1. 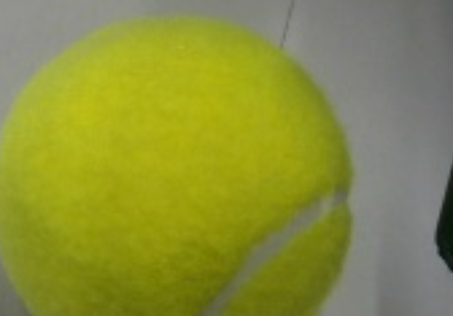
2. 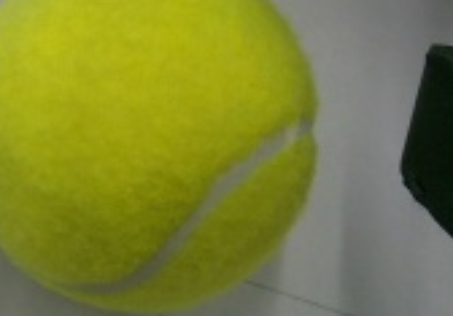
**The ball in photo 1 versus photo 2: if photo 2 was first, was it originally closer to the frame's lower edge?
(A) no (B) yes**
(A) no

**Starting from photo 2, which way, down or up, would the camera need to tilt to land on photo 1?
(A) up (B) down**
(A) up

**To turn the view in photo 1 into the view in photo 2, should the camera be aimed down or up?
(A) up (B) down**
(B) down

